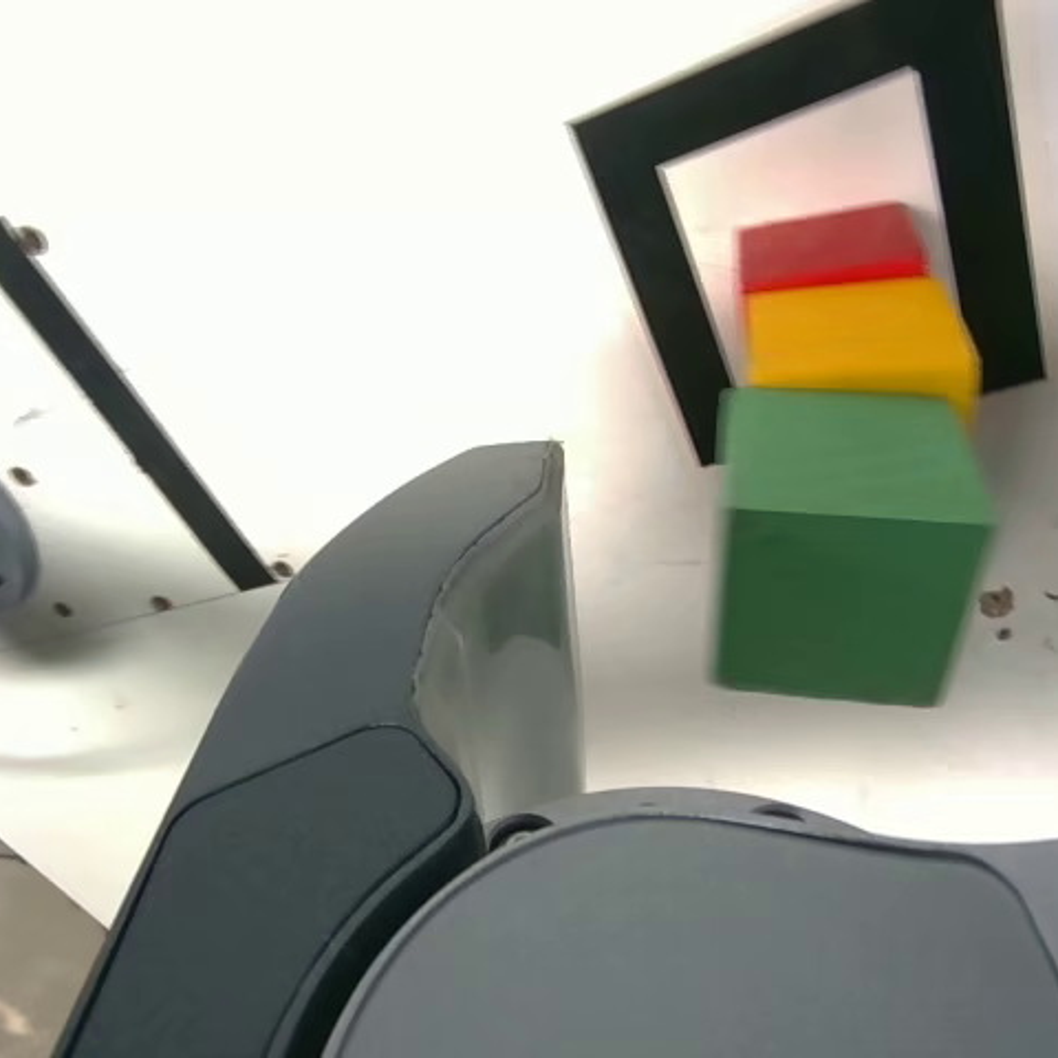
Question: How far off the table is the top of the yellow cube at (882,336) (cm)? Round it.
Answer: roughly 8 centimetres

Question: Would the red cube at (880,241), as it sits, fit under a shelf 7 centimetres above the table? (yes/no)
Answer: yes

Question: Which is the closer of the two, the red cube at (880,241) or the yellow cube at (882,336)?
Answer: the yellow cube

